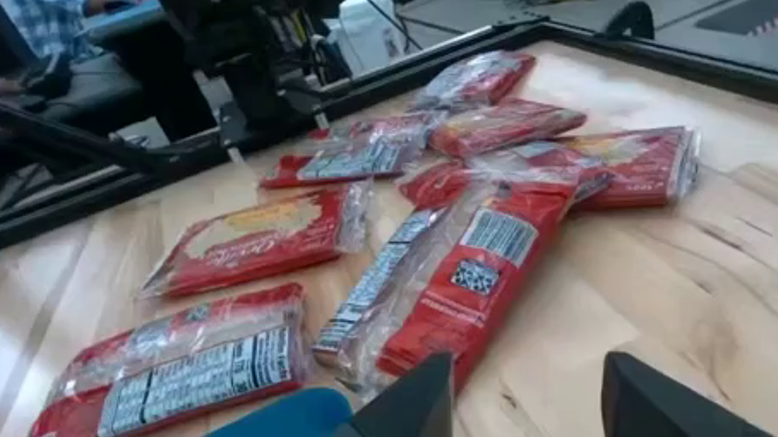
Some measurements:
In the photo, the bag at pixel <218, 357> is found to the left of the gripper.
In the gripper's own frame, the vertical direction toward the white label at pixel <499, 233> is down.
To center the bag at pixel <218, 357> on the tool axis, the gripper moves 16.0 cm left and 10.0 cm down.
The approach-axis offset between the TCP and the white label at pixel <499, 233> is 21.5 cm.
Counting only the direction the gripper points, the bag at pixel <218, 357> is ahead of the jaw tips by 19.4 cm.
